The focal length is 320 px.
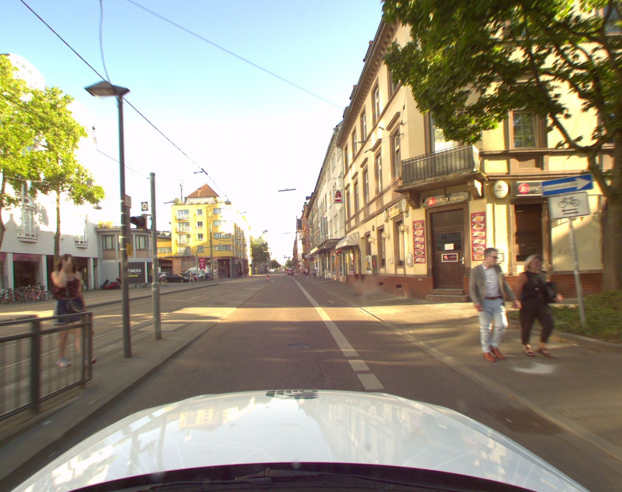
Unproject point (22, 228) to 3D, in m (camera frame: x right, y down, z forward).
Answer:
(-22.40, -1.38, 23.20)

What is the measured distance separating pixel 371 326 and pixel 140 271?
3341 cm

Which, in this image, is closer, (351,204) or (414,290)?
(414,290)

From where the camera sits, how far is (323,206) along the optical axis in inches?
1700

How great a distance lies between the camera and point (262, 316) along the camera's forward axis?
391 inches

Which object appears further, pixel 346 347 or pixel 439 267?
pixel 439 267

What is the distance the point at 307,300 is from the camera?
14768mm

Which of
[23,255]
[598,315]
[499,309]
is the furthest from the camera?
[23,255]

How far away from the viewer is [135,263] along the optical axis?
1340 inches

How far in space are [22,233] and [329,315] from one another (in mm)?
26555

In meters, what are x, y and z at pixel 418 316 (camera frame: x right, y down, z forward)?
(3.02, 2.01, 9.13)

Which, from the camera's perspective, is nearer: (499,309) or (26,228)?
(499,309)

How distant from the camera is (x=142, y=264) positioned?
34.5m

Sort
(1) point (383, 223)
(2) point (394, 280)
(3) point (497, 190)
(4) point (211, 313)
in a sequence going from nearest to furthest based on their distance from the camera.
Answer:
(4) point (211, 313)
(3) point (497, 190)
(2) point (394, 280)
(1) point (383, 223)

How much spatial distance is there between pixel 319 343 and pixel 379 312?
14.0 feet

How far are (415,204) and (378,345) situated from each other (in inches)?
305

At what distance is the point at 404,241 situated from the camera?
13.8 m

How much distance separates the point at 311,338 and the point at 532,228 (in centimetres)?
939

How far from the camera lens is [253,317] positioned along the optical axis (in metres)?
9.77

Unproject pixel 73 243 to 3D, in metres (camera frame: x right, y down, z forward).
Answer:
(-23.02, -0.22, 29.12)

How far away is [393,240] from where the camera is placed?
50.2ft

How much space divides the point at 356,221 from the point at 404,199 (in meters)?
10.8

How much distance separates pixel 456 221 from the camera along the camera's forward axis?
477 inches
